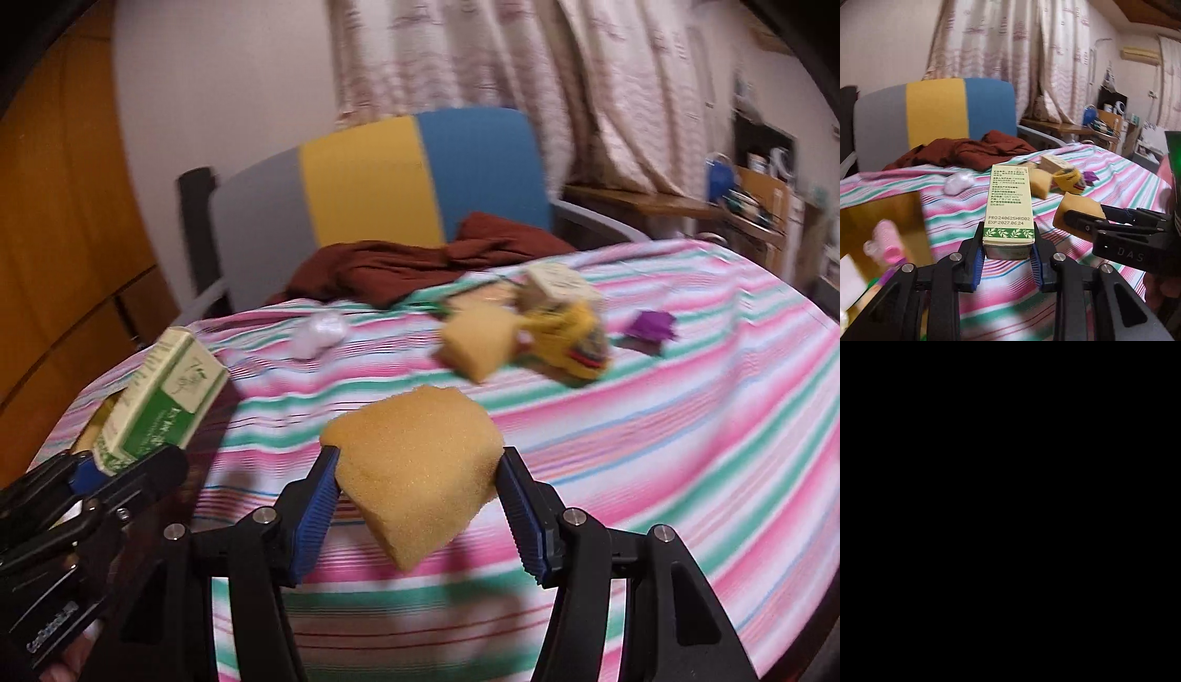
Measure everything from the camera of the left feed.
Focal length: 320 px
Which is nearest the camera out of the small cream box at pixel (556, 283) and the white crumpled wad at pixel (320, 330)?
The small cream box.
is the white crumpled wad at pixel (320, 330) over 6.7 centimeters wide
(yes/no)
No.
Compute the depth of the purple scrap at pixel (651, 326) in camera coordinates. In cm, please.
24.3 centimeters.
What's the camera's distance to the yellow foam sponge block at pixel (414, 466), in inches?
4.0 inches.
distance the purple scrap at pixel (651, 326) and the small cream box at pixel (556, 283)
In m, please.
0.104 meters.
